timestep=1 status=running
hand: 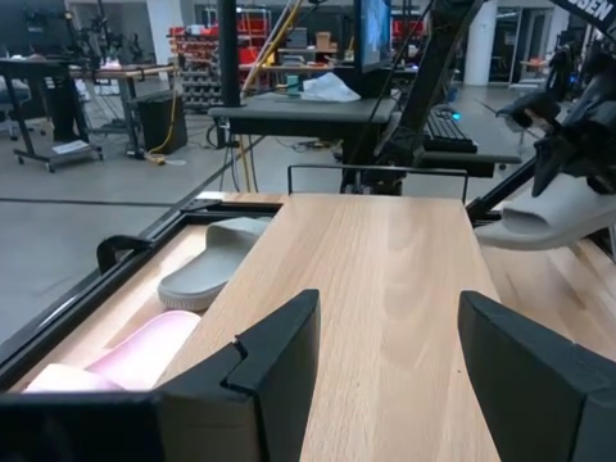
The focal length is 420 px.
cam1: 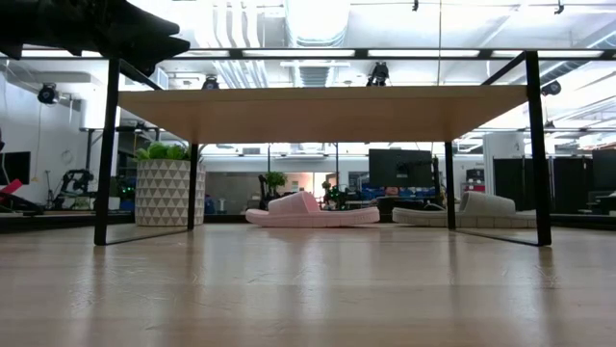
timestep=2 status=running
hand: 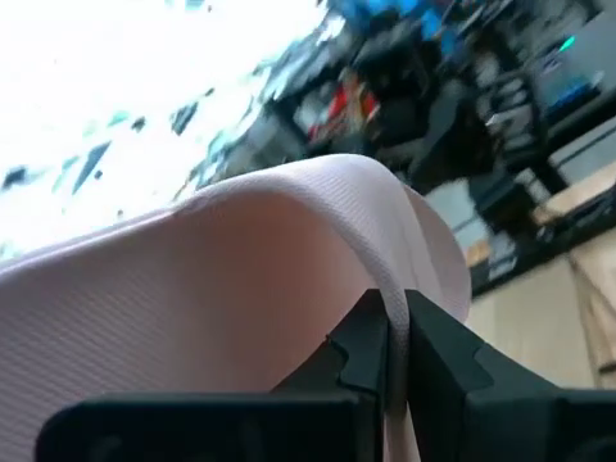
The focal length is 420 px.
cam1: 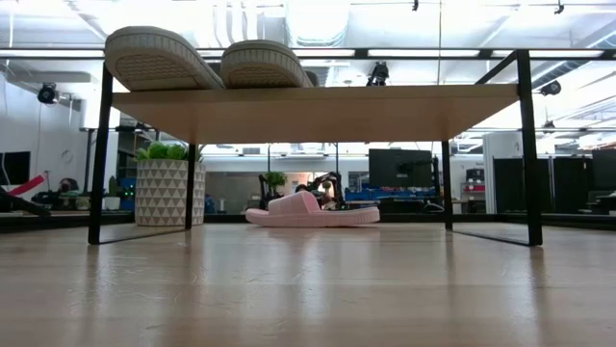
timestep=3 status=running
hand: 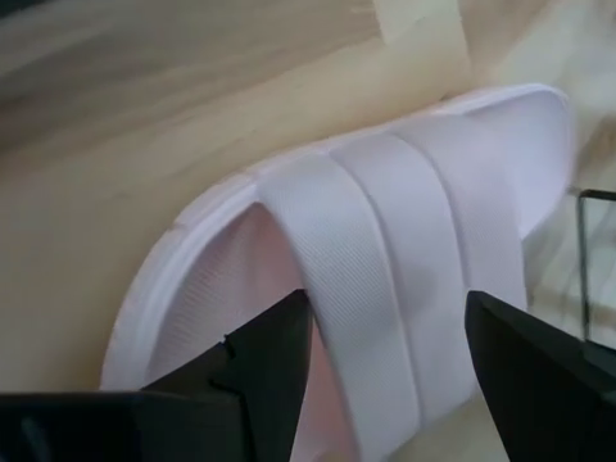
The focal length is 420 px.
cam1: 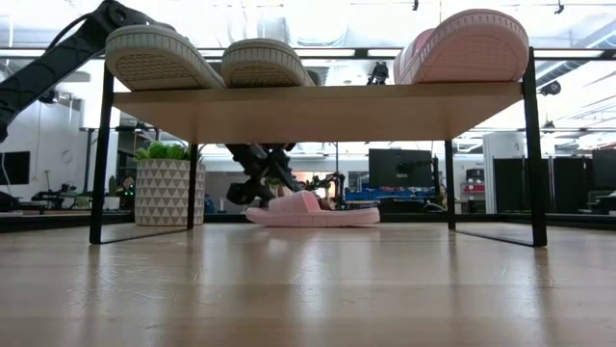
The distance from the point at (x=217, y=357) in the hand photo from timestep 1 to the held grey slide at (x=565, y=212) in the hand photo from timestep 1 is fifty-two centimetres.
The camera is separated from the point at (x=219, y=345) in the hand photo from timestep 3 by eight centimetres.
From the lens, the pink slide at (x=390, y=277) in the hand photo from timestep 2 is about nine centimetres away.
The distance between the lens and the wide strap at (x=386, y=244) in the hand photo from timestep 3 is eleven centimetres.
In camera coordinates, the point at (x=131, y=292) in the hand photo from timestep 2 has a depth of fourteen centimetres.
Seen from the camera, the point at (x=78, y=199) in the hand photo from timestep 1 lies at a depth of three hundred nineteen centimetres.
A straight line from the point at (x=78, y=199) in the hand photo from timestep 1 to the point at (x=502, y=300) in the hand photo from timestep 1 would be three hundred twenty-nine centimetres long.
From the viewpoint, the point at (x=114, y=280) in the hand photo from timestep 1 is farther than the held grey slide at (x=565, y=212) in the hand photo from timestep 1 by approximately eleven centimetres.
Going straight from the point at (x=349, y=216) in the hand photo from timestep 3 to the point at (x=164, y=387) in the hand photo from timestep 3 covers six centimetres.
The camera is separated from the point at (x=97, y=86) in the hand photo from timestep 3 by eleven centimetres.
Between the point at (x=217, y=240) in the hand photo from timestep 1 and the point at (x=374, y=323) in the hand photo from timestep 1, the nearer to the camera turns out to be the point at (x=374, y=323) in the hand photo from timestep 1.
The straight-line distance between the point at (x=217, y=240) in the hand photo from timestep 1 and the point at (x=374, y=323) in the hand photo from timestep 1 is forty-one centimetres.
